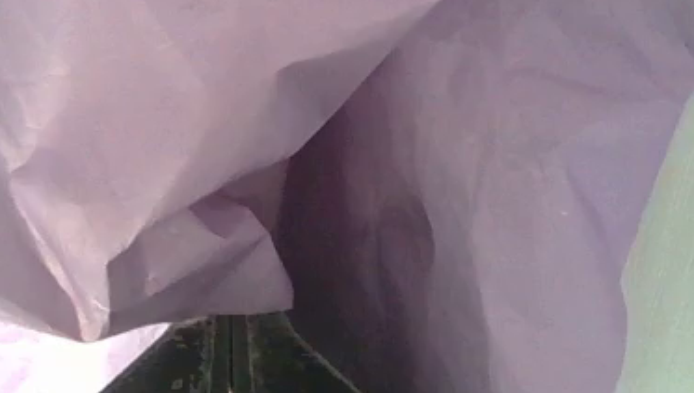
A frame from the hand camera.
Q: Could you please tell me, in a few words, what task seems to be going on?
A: Handling thin, creased sheet material
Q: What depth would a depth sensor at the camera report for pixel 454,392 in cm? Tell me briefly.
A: Approximately 14.0cm.
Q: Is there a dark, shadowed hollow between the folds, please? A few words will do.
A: Yes, there is
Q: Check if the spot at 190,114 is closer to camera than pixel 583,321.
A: yep
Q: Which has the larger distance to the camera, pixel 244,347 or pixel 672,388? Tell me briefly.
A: The farther one is pixel 672,388.
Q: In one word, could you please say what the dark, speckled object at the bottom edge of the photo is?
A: Gripper
